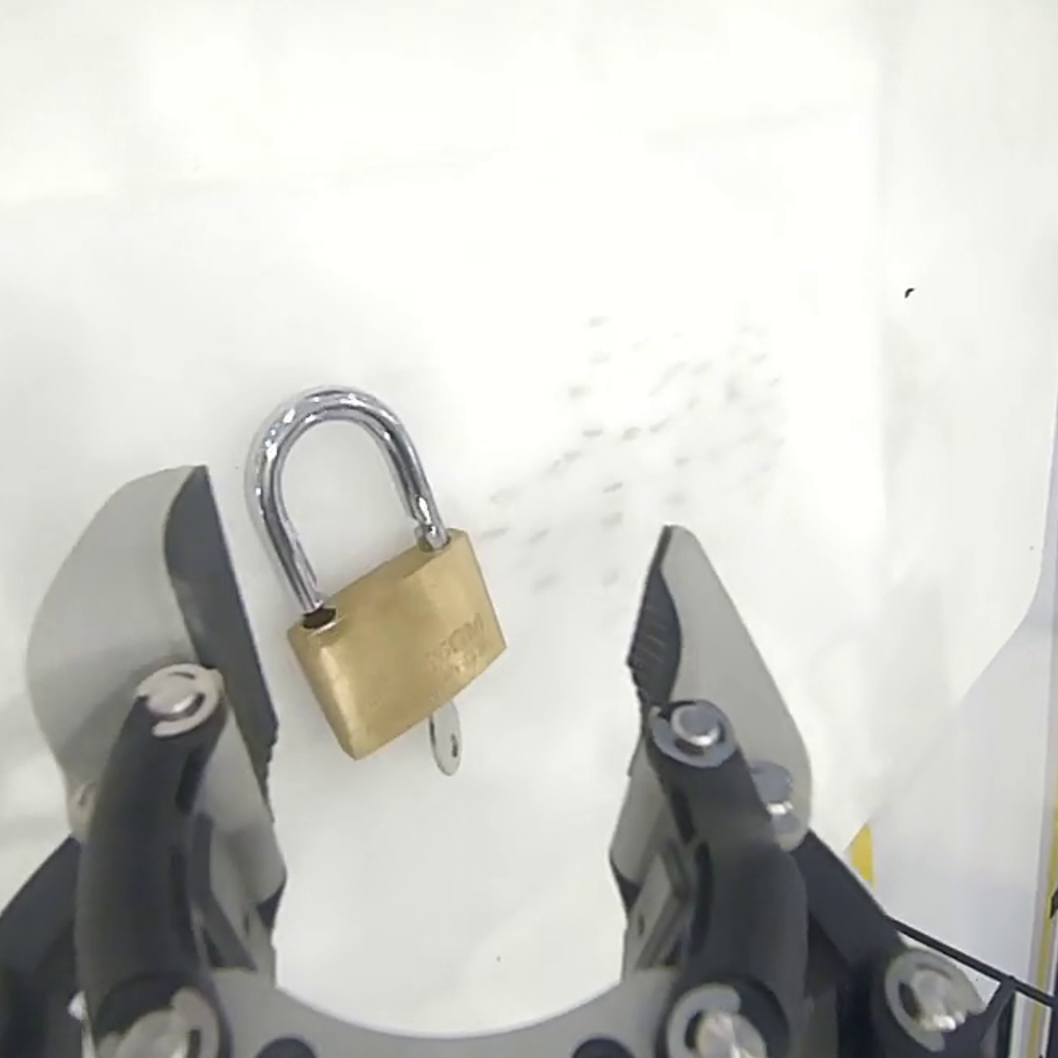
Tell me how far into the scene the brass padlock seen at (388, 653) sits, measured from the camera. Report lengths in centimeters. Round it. 17 cm, roughly.
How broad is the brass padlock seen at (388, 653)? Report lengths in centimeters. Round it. Something like 4 cm.
